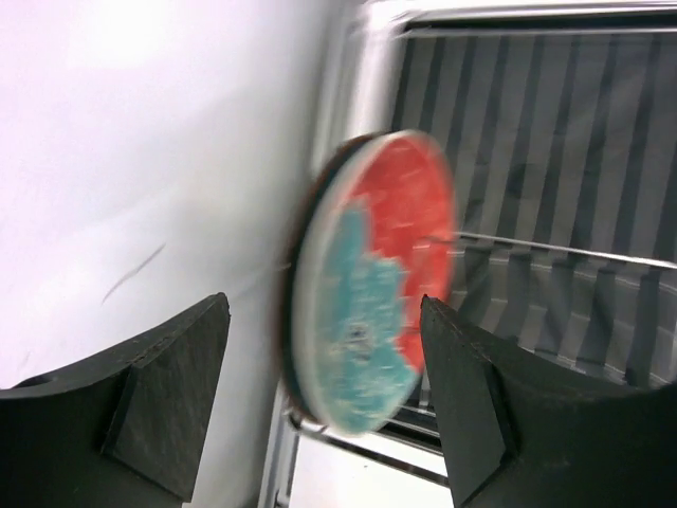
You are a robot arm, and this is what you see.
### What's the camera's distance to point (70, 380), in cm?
Approximately 7.4cm

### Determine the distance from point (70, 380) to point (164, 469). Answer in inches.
Approximately 1.4in

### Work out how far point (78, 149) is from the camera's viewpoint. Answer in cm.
Approximately 30.6cm

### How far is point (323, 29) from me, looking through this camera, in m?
Approximately 0.542m

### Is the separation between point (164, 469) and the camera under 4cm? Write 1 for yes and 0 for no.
0

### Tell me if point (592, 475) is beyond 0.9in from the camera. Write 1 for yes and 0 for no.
1

